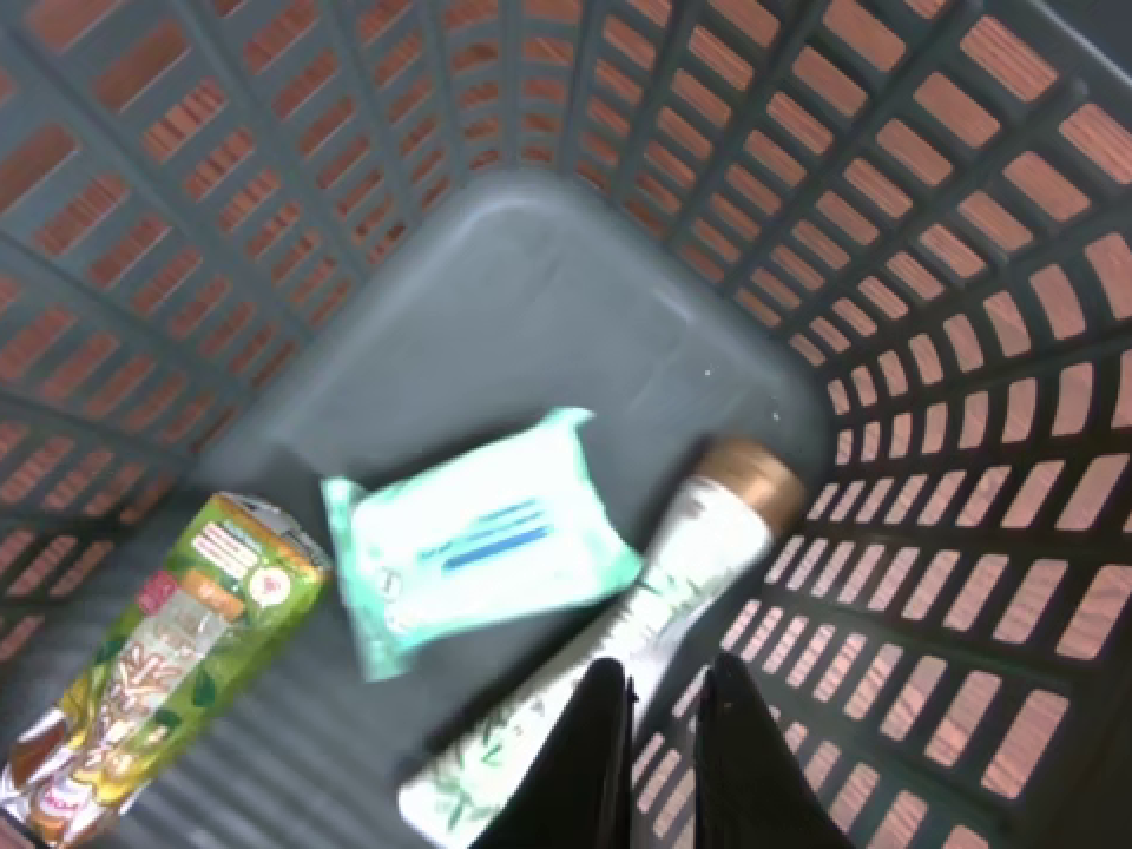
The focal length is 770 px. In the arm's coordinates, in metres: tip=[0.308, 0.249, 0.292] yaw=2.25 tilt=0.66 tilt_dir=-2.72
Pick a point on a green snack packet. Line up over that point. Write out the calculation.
Green snack packet: pixel (477, 545)
Where the gripper would land: (540, 600)
Error right in the picture ≈ -0.029 m
Error up in the picture ≈ 0.023 m
Picture right, in the arm's axes = (cos(yaw), sin(yaw)) = (cos(2.25), sin(2.25)) = (-0.628, 0.778)
Picture up, in the arm's axes = (-sin(yaw), cos(yaw)) = (-0.778, -0.628)
Move = error right · picture right + error up · picture up = -0.029 · (-0.628, 0.778) + 0.023 · (-0.778, -0.628) = (0.000, -0.037) m
New position = tip + move = (0.308, 0.249) + (0.000, -0.037) = (0.308, 0.212) m
Distance to move = √(0.000² + (-0.037)²) = 0.037 m
Lined up already (within 0.02 m)? 0.037 ≥ 0.02, so no
